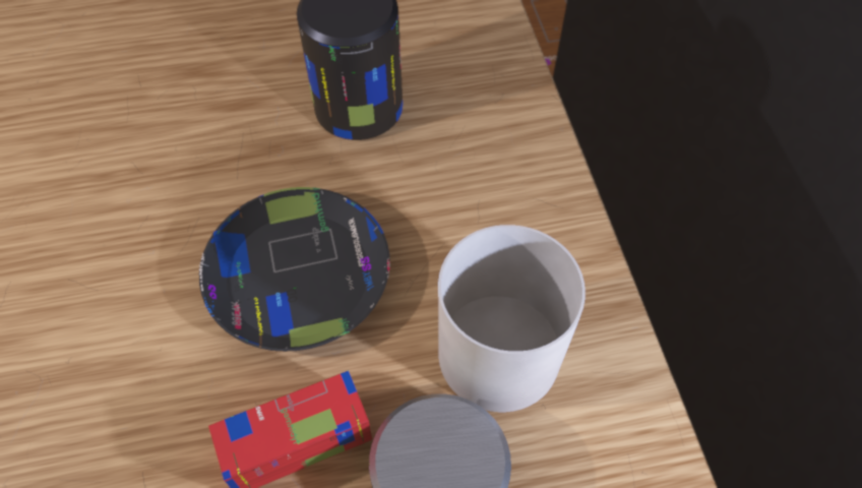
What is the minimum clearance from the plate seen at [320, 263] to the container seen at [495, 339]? approx. 47 millimeters
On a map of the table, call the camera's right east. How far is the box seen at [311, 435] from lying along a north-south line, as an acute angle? approx. 67°
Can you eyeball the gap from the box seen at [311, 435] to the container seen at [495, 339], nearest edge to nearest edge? approx. 60 millimeters
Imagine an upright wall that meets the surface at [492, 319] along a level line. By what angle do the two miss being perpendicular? approx. 0°
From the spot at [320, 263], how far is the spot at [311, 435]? approx. 143 millimeters
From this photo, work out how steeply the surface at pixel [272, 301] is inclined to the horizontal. approx. 0°
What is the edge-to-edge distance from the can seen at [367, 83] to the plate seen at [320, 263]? approx. 61 millimeters
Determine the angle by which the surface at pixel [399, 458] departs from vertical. approx. 90°
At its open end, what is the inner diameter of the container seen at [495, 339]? approx. 82 millimeters
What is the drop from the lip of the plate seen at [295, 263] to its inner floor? approx. 14 millimeters
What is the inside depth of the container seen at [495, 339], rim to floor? approx. 88 millimeters
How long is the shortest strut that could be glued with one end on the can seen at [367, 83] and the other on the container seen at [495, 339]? approx. 168 millimeters
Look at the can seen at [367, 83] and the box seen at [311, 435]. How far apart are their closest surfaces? approx. 214 millimeters
